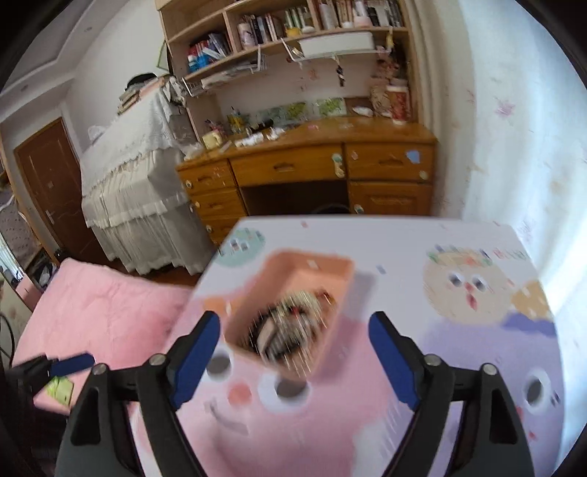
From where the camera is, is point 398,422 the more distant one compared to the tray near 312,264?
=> no
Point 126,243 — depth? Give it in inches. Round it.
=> 53 inches
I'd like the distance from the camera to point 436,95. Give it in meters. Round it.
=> 0.51 meters
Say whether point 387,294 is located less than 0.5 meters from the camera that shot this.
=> yes
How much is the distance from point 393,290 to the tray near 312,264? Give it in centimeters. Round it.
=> 13 centimeters
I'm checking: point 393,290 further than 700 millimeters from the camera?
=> no
